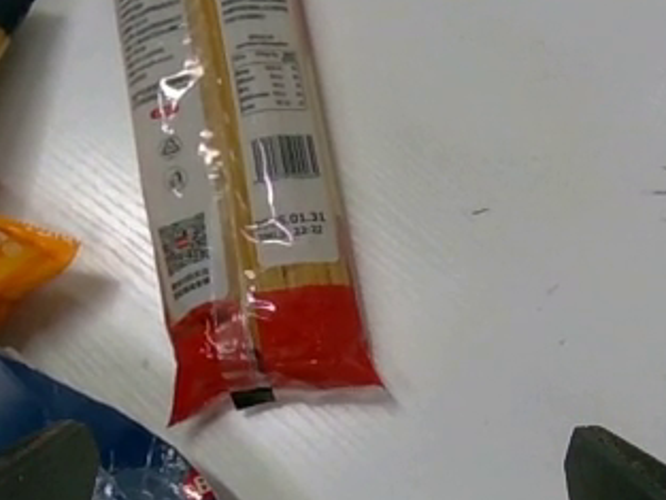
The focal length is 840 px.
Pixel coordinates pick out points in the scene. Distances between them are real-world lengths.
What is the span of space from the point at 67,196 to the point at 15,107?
55mm

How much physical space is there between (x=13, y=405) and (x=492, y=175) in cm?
21.8

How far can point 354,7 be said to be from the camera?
0.407 meters

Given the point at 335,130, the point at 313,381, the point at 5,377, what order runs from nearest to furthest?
1. the point at 5,377
2. the point at 313,381
3. the point at 335,130

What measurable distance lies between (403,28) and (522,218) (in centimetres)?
10.8

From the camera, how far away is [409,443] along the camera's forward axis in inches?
13.33

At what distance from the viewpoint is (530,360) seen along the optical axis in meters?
0.344

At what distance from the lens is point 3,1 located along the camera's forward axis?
0.397 m

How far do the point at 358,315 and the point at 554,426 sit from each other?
9.2 cm

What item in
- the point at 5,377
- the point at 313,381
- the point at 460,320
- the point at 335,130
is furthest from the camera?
the point at 335,130

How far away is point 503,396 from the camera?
1.117 ft

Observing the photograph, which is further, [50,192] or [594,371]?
[50,192]

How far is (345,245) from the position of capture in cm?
35.3

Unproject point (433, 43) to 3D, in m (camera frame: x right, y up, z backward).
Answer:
(0.046, 0.094, -0.396)

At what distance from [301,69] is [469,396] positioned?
0.159 meters

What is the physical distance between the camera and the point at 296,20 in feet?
1.272

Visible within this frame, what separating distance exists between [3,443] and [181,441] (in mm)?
77

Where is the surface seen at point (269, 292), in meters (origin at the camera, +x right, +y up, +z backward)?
(-0.025, -0.018, -0.334)

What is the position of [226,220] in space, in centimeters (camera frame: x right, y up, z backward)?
(-4.3, 1.1, -34.8)

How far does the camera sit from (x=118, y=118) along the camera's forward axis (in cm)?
40.2

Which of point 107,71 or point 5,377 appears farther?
point 107,71

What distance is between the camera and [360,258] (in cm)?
36.7

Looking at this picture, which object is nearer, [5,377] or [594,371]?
[5,377]
